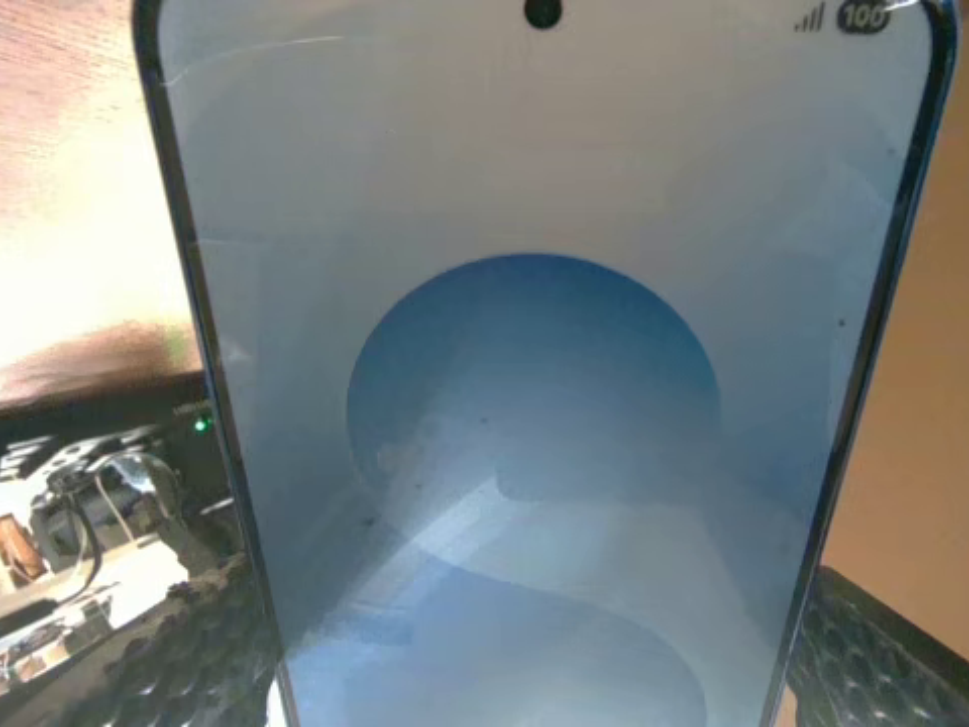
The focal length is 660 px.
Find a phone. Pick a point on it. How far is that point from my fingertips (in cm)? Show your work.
Where the fingertips would meet: at (537, 597), depth ≈ 9.5 cm
Phone: at (546, 209), depth ≈ 6.7 cm
Forward = object depth - fingertip depth = 6.7 - 9.5 = -2.8 cm
Right of the fingertips ≈ 0.1 cm
Down from the fingertips ≈ -5.0 cm
Distance = √(forward² + right² + down²) = √((-2.8)² + 0.1² + (-5.0)²) = 5.7 cm
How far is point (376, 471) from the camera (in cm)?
8.0
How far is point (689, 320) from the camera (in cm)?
7.1
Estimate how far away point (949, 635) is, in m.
0.783
